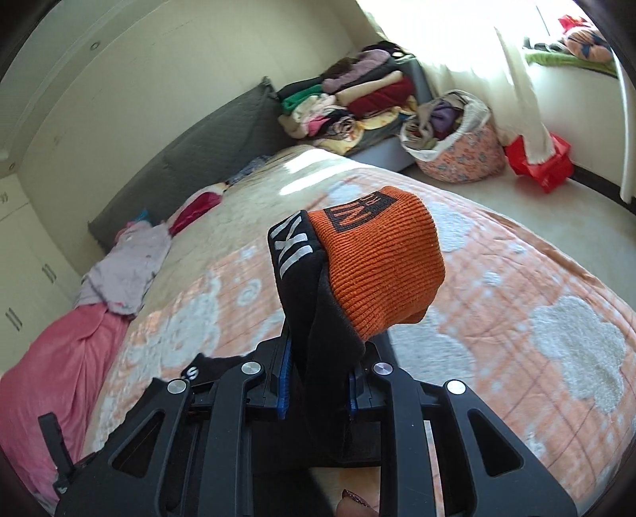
Which is farther away in this picture, point x=356, y=86 or point x=348, y=446?
=> point x=356, y=86
Tell me how far into the scene point x=219, y=107 sits, measured from the camera. (in feet) Round it.
=> 6 feet
Let me know the depth of point x=134, y=156. (in feet) Round it.
=> 5 feet
